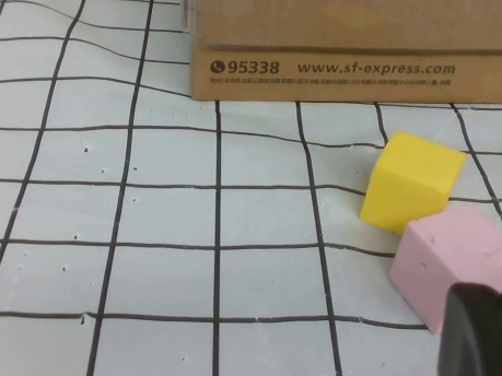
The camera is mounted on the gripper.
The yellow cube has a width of 3.5 cm.
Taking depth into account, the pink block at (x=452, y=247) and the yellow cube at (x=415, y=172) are 4.5 cm apart.
